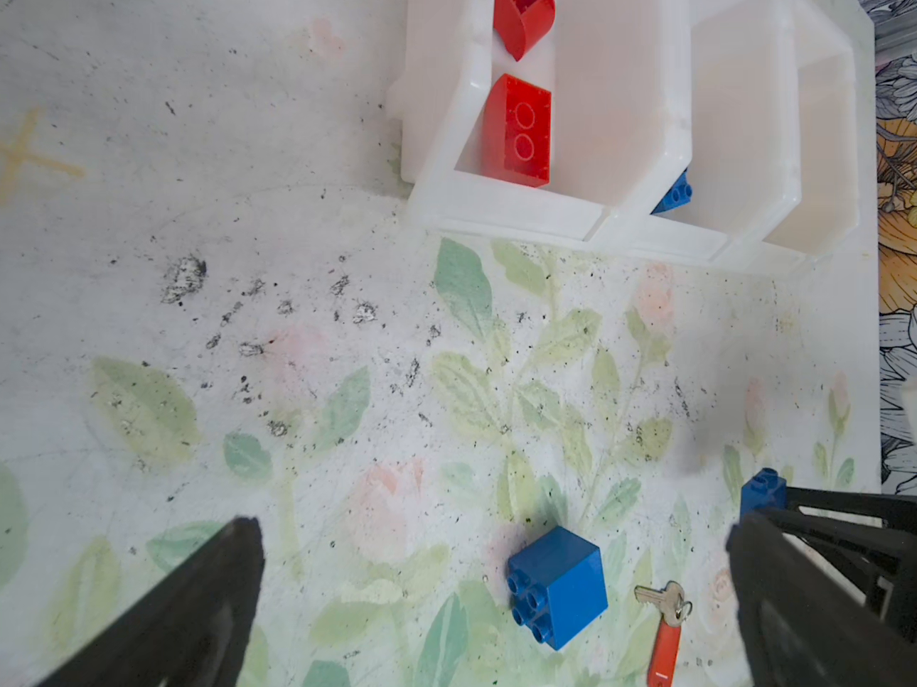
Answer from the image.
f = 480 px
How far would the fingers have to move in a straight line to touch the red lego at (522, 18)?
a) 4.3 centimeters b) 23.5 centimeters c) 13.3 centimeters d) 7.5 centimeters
b
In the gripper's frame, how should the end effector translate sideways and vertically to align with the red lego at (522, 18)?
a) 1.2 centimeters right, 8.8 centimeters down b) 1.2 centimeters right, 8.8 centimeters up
b
